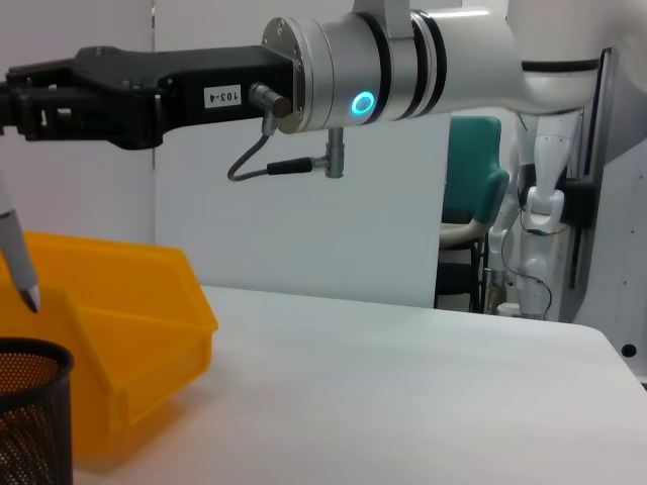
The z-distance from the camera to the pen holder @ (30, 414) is 27.5 cm.
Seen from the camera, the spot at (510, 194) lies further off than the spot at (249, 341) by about 135.9 cm.
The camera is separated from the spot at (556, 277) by 189.6 cm.
